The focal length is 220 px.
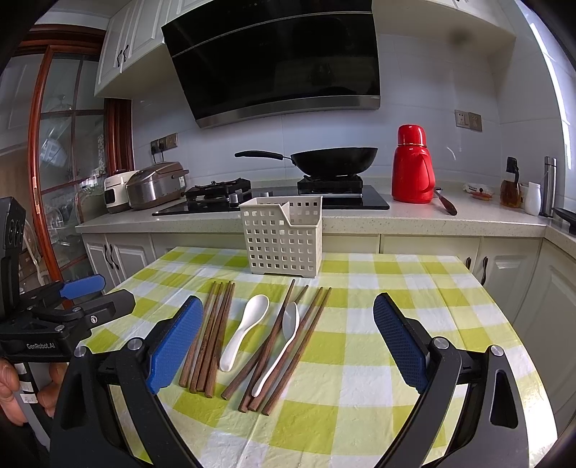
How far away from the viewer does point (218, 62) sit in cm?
72.2

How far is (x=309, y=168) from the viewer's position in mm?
685

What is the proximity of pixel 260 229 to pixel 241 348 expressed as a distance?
0.735 ft

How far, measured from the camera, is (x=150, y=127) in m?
1.173

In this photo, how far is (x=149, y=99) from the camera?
1.101 m

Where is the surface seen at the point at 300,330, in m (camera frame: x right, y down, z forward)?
(0.016, 0.129, 0.290)

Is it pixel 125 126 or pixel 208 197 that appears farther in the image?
pixel 125 126

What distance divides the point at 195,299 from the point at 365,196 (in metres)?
0.633

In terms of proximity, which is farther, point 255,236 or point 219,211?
point 219,211

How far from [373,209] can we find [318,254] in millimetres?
204

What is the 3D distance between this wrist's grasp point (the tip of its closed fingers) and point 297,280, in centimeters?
30.0

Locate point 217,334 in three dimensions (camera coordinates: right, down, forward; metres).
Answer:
(-0.102, 0.137, 0.284)

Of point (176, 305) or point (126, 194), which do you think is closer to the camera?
point (176, 305)

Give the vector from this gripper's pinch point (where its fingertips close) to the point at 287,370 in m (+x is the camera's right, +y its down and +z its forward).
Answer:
(-0.003, 0.116, 0.095)

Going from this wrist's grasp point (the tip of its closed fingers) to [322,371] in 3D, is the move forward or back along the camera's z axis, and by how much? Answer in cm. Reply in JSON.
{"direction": "forward", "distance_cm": 9.3}

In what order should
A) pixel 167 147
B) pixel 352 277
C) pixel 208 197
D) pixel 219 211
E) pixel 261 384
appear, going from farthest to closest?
pixel 167 147 > pixel 208 197 > pixel 219 211 > pixel 352 277 > pixel 261 384

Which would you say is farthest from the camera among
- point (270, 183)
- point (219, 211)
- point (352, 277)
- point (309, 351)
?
point (270, 183)

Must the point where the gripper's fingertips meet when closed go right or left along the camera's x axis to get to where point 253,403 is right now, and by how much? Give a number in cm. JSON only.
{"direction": "left", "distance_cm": 3.8}

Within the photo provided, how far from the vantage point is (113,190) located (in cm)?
95.2

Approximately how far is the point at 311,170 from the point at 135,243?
73.0cm

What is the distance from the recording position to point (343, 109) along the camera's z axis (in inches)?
35.52

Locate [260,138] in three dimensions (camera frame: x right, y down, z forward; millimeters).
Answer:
(-146, -509, 1047)

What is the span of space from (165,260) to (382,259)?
571 millimetres

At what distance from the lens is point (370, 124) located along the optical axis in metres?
0.895

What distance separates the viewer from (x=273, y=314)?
0.333m

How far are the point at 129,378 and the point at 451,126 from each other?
126.6 centimetres

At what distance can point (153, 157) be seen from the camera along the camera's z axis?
124.5 centimetres
